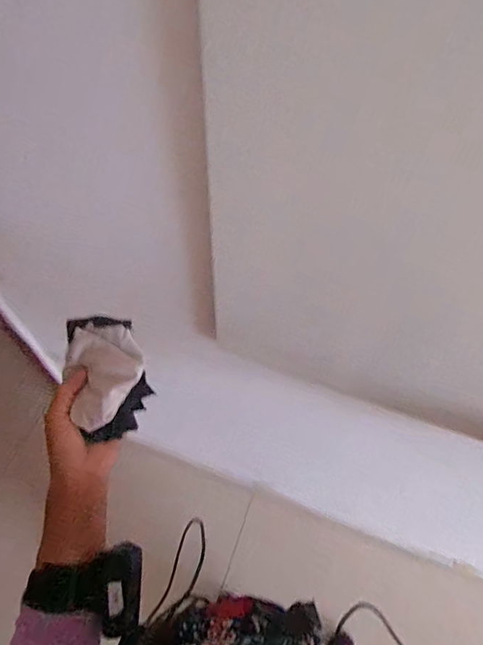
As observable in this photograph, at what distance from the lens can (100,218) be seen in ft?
2.53

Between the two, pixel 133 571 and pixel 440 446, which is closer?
pixel 133 571

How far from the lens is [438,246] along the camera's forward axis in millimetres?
1031

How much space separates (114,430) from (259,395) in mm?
429

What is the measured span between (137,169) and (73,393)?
0.48m

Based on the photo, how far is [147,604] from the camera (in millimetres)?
692

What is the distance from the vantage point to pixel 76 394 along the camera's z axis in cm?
43.3

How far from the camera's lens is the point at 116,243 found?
79.5cm

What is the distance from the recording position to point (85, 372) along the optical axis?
44.2cm

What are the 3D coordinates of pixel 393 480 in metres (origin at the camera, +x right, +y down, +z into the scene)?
(0.240, 0.249, 0.687)

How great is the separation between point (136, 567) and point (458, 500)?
0.45 m

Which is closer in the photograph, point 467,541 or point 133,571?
point 133,571

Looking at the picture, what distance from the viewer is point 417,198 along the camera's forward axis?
1043 millimetres

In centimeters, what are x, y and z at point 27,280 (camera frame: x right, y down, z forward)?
(-39.7, -7.8, 79.9)

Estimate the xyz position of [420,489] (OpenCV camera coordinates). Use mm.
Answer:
(268, 250, 654)

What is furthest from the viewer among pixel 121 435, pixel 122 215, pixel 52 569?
pixel 122 215

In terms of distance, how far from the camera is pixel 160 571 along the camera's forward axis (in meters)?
0.71

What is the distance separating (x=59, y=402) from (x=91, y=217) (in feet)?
1.48

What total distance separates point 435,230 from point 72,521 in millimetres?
985

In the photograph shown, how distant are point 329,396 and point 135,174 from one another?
1.816ft

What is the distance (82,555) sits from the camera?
39.8 cm

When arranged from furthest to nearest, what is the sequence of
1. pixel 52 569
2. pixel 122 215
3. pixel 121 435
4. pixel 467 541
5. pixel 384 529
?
pixel 122 215 > pixel 384 529 > pixel 467 541 > pixel 121 435 > pixel 52 569

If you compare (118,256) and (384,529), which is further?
(118,256)
